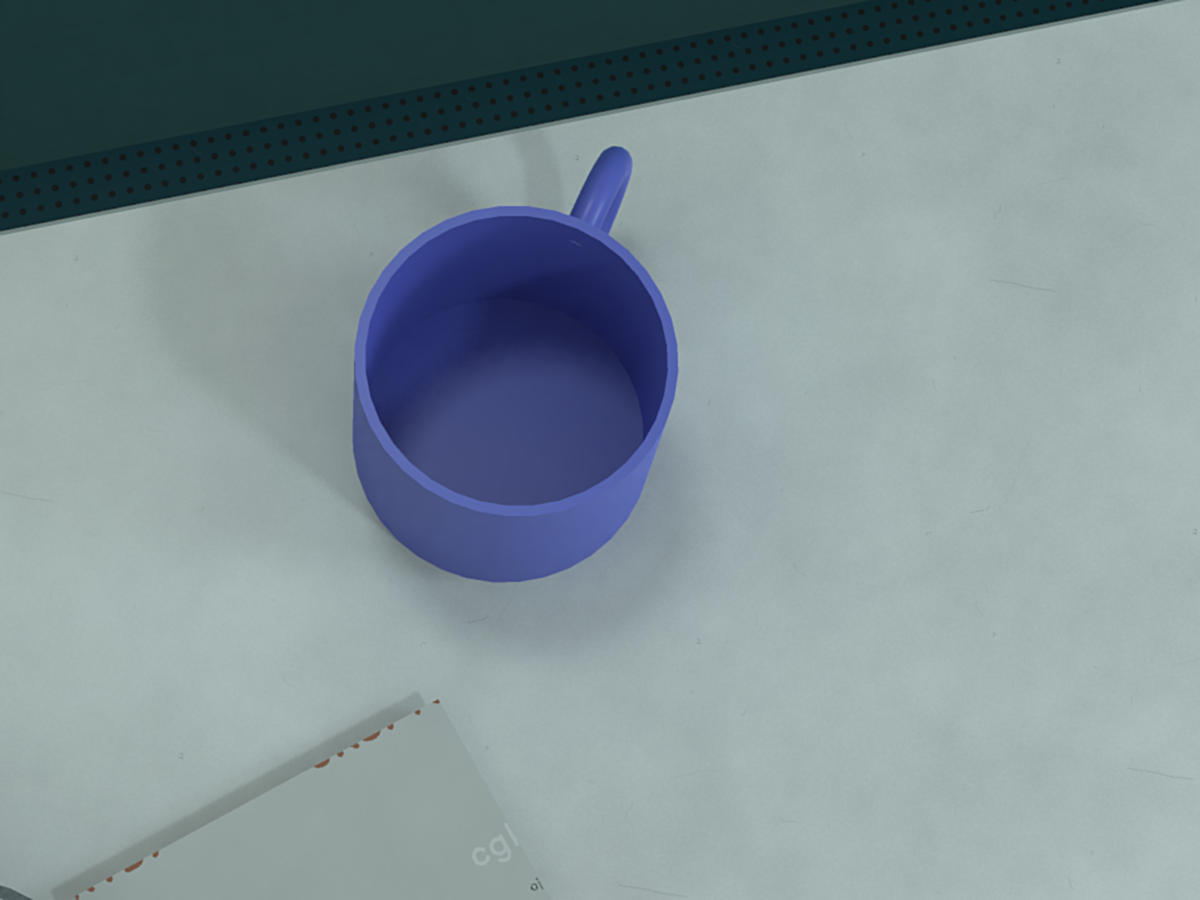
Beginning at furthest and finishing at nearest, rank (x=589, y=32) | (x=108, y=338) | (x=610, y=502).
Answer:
(x=589, y=32), (x=108, y=338), (x=610, y=502)

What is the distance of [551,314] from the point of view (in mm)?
1046

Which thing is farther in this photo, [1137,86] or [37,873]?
[1137,86]

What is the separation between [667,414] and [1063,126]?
0.652ft

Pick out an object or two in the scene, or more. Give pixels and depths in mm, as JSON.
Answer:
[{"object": "mug", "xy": [513, 385], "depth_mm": 1039}]

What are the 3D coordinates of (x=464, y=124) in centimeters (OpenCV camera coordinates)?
(-8.0, -19.2, 201.0)

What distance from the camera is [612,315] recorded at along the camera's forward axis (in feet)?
3.339

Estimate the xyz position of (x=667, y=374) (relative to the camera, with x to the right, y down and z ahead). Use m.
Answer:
(0.019, -0.021, 0.962)

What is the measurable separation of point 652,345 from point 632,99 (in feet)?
3.435

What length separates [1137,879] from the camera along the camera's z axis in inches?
40.06

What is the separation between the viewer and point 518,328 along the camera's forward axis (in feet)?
3.424

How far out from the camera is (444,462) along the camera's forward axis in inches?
40.58

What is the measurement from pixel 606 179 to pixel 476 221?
0.042 m

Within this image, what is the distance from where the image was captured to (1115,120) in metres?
1.082

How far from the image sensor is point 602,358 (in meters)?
1.043

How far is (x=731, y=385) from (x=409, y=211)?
0.372 ft

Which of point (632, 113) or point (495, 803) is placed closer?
point (495, 803)

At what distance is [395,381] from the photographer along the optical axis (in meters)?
1.036
